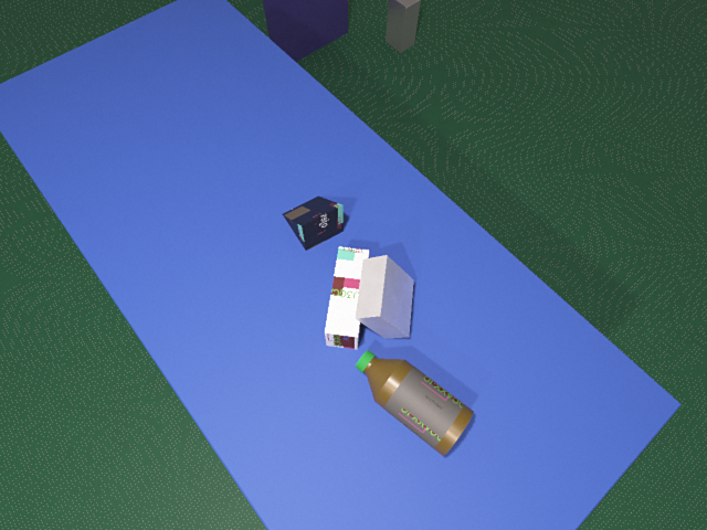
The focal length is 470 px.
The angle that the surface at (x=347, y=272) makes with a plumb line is 90°.
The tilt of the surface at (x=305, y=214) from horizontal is 43°.
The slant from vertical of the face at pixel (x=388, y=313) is 33°.
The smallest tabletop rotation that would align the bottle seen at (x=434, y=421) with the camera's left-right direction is 38°.
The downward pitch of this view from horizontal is 63°.
